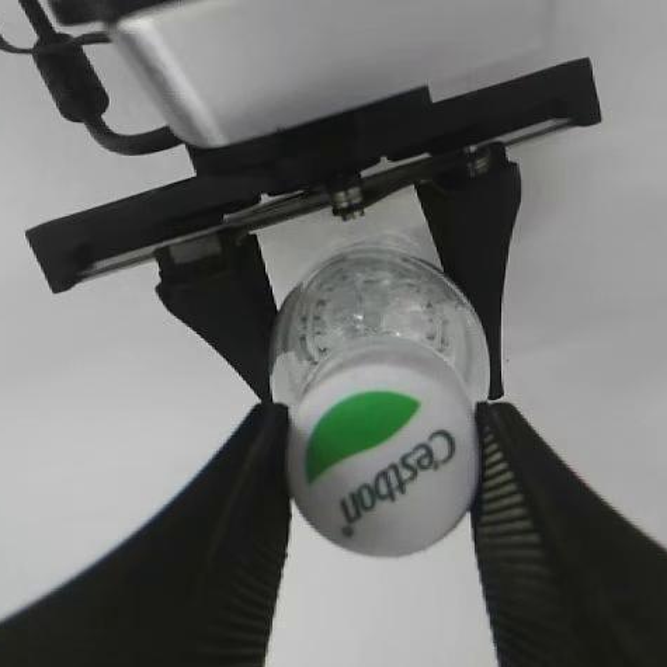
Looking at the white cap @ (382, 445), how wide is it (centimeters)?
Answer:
2.9 centimeters.
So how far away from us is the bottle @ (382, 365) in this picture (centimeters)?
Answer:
10.2 centimeters.
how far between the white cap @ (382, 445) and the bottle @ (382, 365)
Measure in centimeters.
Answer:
1.2 centimeters.
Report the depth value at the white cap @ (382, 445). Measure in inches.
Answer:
4.0 inches.
